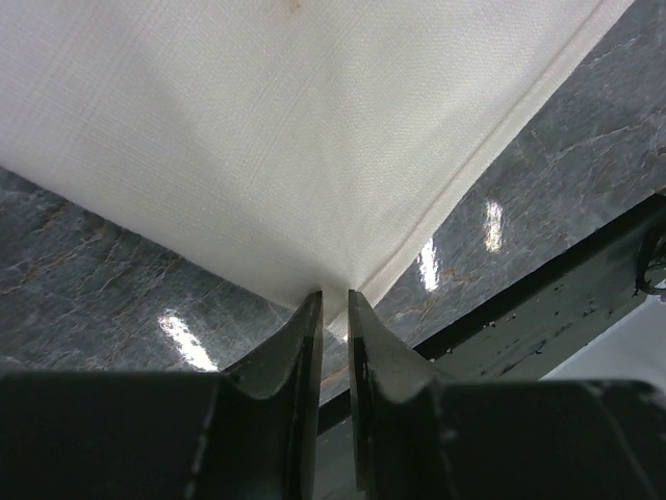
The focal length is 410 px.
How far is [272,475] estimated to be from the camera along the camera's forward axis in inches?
2.41

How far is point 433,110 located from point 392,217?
0.148ft

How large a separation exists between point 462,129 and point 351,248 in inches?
2.62

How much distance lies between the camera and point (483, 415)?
0.032 metres

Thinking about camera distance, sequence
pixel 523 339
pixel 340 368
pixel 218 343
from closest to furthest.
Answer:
pixel 218 343, pixel 340 368, pixel 523 339

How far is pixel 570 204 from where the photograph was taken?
219 mm

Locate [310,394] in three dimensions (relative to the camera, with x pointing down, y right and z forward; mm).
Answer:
(33, -7, 95)

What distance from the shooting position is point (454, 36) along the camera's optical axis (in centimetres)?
13.1

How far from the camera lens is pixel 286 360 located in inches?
3.39

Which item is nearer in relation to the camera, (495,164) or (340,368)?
(495,164)

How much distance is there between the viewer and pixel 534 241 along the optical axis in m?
0.220

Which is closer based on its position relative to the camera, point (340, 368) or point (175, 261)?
point (175, 261)

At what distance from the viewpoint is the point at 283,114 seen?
13.2 cm

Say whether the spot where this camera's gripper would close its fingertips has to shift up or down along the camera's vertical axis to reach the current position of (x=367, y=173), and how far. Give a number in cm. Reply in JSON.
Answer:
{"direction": "up", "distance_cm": 4.9}

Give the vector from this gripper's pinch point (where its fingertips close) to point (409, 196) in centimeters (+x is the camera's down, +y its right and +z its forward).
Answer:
(-4.2, 3.1, 2.3)

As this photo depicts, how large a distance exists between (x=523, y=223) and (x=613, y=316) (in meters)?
0.196

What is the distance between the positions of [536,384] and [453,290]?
178 mm

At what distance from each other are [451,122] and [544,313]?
0.567ft

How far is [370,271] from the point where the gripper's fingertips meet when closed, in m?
0.038

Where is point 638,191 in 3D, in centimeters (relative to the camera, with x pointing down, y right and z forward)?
(-3.7, 18.5, 24.9)

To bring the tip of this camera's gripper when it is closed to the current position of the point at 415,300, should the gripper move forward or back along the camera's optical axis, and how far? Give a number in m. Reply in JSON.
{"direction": "forward", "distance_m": 0.046}

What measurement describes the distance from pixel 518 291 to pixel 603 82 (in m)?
0.118

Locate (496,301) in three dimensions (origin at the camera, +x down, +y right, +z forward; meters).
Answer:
(0.029, 0.092, 0.237)

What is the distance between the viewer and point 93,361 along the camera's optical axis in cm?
12.8

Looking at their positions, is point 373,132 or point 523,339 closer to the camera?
point 373,132

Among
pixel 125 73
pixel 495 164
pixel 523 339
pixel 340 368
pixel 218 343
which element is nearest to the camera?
pixel 125 73

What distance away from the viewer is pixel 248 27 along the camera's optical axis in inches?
4.50
